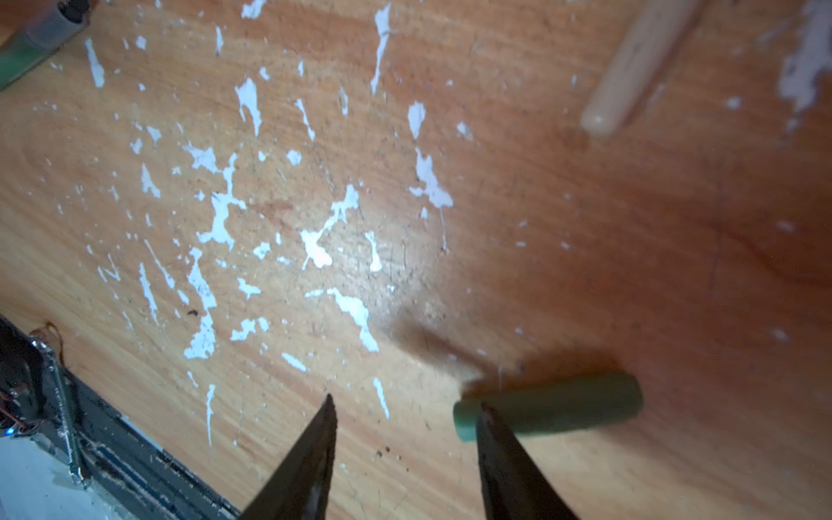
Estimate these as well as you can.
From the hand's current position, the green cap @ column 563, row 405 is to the right.
